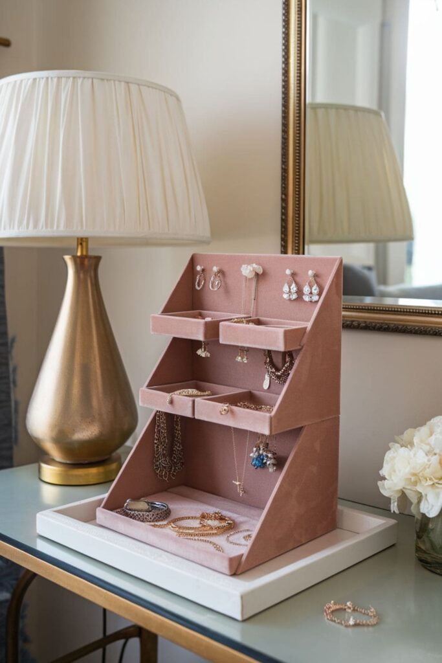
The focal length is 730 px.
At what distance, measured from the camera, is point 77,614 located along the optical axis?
171 cm

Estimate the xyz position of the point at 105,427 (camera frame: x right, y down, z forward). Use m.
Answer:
(-0.19, 0.16, 1.20)

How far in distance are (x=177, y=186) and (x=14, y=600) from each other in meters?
0.76

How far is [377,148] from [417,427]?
1.35 ft

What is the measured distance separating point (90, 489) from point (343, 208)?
0.60m

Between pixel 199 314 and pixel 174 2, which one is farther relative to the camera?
pixel 174 2

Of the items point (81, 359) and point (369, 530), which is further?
point (81, 359)

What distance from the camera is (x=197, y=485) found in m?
1.09

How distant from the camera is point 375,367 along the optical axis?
1.11m

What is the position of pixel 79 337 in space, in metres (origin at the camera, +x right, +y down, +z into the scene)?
(-0.23, 0.01, 1.20)

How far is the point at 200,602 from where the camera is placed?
782 mm

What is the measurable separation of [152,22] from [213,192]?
0.37m

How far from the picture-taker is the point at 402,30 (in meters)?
1.04

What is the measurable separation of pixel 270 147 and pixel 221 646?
804 millimetres

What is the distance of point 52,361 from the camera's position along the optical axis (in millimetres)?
1200

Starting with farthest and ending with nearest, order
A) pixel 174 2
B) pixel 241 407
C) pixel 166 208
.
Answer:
pixel 174 2 > pixel 166 208 > pixel 241 407

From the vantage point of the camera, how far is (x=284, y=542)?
2.87ft

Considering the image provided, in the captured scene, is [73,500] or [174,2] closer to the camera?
[73,500]

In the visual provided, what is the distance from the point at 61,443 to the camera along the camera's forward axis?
3.89ft

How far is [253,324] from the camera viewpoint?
0.97 m

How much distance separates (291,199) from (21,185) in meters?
0.42

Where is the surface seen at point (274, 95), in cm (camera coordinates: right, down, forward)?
(9, -39, 121)

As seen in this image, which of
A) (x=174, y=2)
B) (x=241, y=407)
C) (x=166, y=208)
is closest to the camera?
(x=241, y=407)
